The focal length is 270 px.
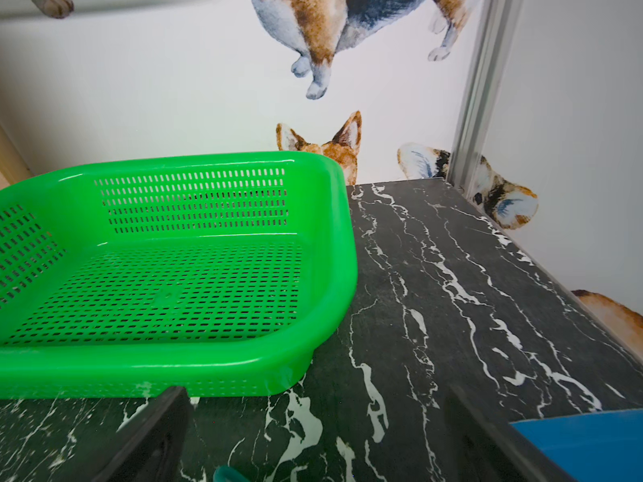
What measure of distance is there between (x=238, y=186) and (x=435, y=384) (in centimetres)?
29.0

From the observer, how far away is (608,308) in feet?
0.872

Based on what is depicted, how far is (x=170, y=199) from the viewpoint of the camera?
0.352 meters

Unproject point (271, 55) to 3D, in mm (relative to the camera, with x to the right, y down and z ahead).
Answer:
(-76, -260, 407)

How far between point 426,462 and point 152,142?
537 millimetres

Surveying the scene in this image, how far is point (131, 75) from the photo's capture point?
0.403 meters

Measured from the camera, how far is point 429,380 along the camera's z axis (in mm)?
208

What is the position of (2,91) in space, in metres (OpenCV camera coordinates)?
(-0.472, -0.206, 0.392)

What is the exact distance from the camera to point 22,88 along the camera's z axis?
0.394 meters

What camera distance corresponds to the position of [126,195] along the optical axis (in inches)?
13.77

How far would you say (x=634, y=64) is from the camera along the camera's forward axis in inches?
9.11

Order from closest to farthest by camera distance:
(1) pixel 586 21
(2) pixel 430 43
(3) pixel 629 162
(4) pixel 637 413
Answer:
(4) pixel 637 413 → (3) pixel 629 162 → (1) pixel 586 21 → (2) pixel 430 43

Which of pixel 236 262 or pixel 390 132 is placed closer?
pixel 236 262

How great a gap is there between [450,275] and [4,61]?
0.655 meters

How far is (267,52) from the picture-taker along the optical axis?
1.327 ft

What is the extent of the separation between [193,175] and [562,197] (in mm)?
432

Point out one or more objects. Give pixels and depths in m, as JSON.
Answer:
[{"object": "green basket", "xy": [330, 233], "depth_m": 0.231}]

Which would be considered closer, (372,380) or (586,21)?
(372,380)
